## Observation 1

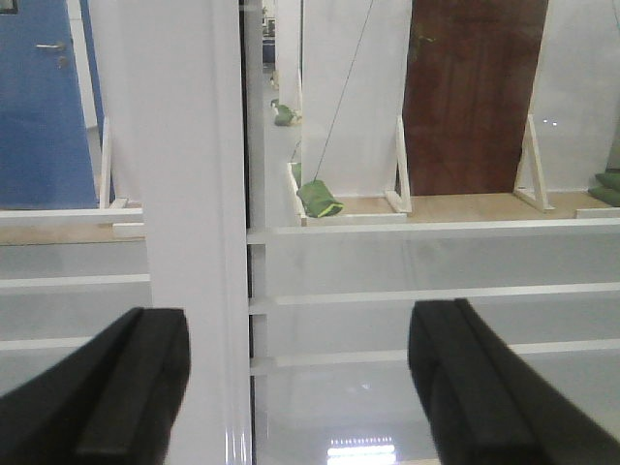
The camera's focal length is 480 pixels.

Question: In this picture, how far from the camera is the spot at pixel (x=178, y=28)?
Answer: 0.325 m.

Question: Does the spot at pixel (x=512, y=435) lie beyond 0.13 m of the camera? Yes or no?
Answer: No.

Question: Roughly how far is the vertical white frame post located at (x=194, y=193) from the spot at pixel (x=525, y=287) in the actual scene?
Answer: 0.305 m.

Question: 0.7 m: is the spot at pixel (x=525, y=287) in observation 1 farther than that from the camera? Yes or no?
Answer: No.

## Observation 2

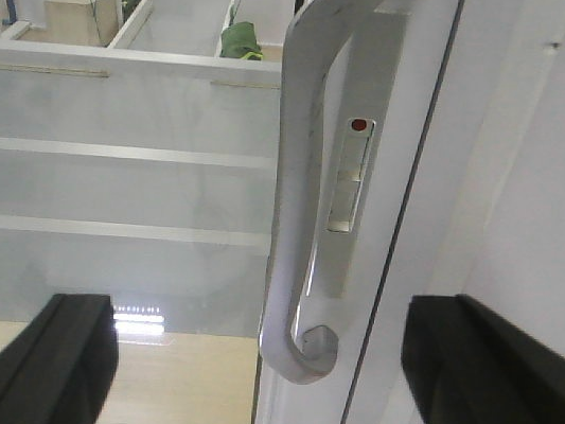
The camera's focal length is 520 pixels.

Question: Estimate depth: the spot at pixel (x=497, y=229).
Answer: 0.370 m.

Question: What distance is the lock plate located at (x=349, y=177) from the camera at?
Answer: 0.339 m.

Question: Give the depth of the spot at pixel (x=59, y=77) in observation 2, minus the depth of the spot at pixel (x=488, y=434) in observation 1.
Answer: 0.243 m.

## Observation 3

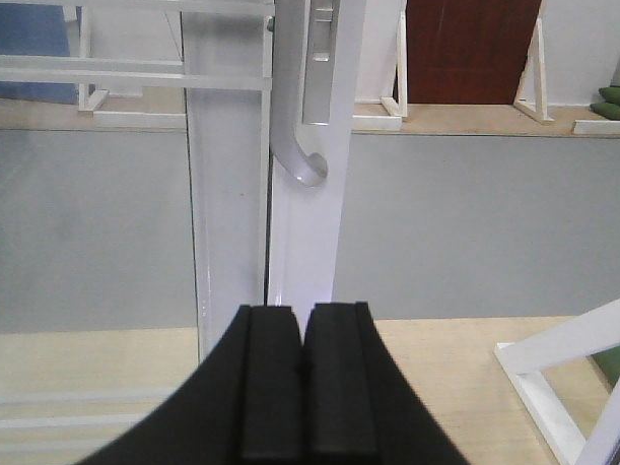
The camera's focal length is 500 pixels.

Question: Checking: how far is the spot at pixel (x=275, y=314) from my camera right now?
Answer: 0.110 m.

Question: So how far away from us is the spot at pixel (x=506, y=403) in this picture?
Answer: 1.202 m.

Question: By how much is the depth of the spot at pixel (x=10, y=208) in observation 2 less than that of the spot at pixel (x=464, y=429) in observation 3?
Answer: 0.763 m.

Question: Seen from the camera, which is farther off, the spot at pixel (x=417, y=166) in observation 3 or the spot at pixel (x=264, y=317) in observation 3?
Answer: The spot at pixel (x=417, y=166) in observation 3.

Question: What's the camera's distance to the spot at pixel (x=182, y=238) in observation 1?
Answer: 0.380 m.

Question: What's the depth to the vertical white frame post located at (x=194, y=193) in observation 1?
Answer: 0.368 m.

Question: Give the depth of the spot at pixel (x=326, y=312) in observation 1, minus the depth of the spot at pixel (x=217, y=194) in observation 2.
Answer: 0.057 m.

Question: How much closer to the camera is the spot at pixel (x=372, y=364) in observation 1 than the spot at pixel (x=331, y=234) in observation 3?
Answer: 0.115 m.

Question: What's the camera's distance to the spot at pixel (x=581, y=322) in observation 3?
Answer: 1.038 m.

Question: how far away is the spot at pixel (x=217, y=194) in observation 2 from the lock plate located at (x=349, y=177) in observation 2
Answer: 0.093 m.

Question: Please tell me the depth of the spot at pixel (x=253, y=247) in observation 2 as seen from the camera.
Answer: 0.396 m.

